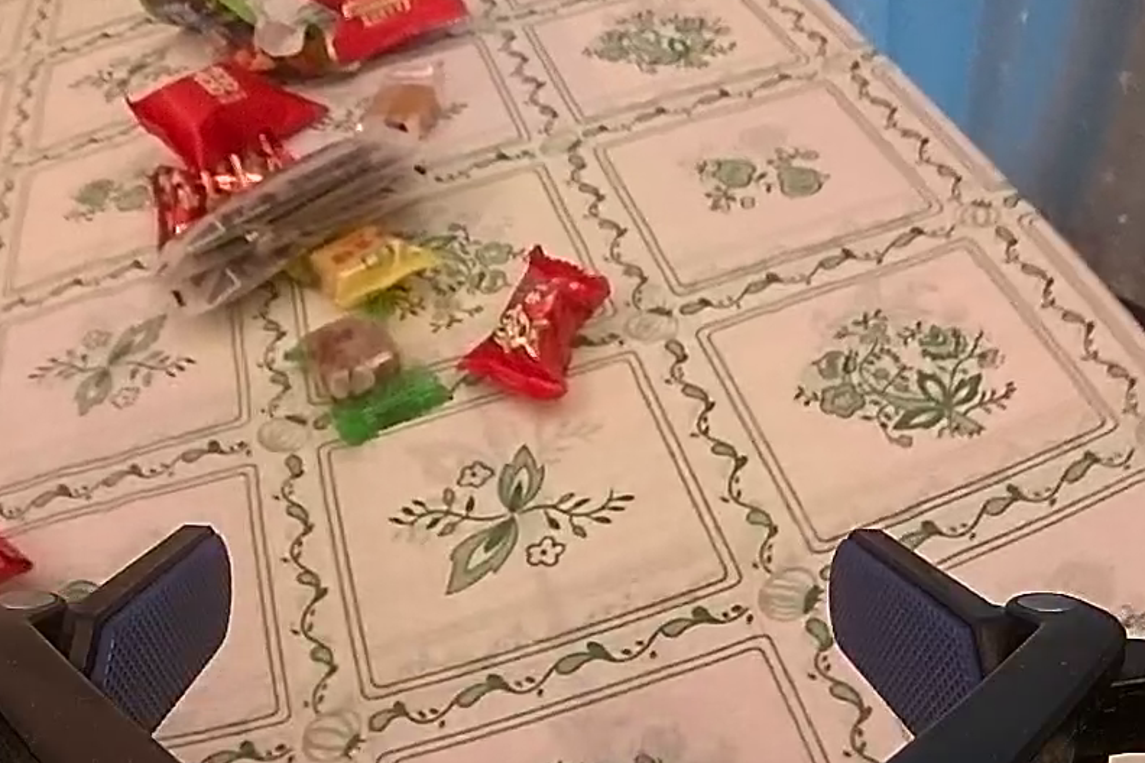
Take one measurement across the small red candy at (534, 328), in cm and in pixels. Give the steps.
Real size ≈ 3.7 cm
Edges: (506, 391), (565, 262)
Apparent size = sqrt((565 - 506)^2 + (391 - 262)^2) = 142 px
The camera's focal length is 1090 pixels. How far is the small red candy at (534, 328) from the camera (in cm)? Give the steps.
Depth = focal length * real size / apparent size = 1090 * 3.7 / 142 = 28.4 cm
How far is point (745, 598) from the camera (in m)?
0.223
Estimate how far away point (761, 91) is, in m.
0.358
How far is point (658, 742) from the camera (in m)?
0.203
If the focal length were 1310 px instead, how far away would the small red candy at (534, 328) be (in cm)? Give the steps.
Depth = focal length * real size / apparent size = 1310 * 3.7 / 142 = 34.1 cm
